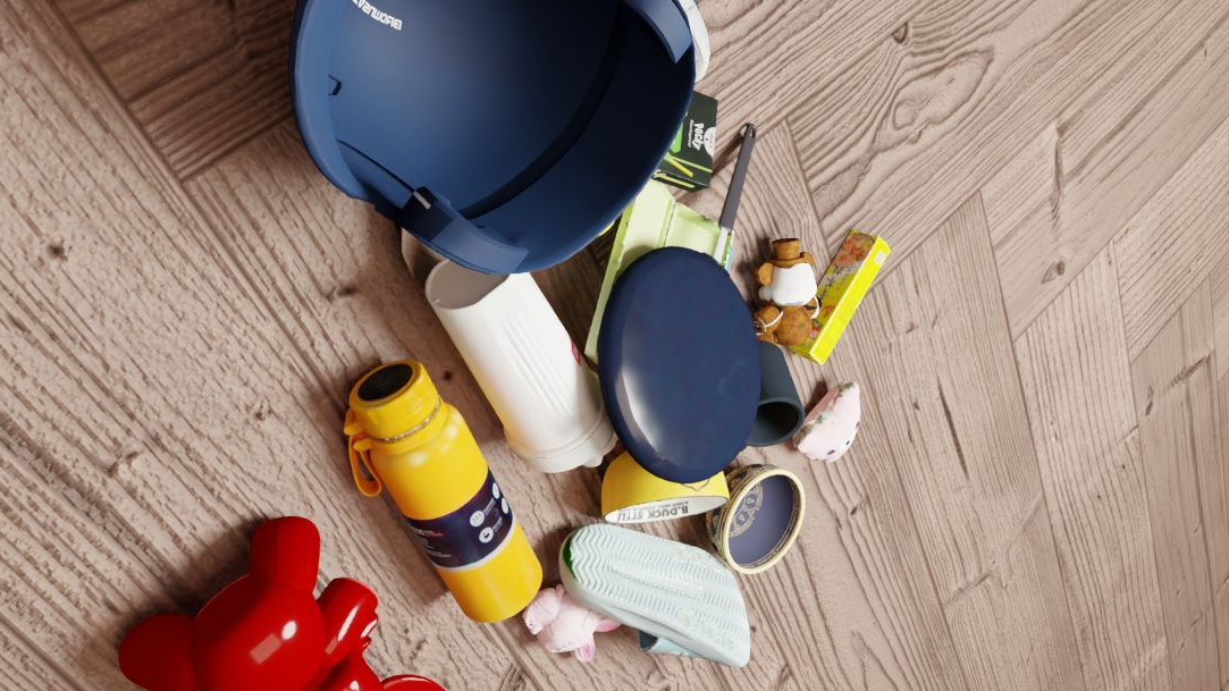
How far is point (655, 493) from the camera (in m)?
0.931
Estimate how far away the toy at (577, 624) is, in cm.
97.5
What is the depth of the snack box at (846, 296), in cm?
110.3
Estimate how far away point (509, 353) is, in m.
0.771
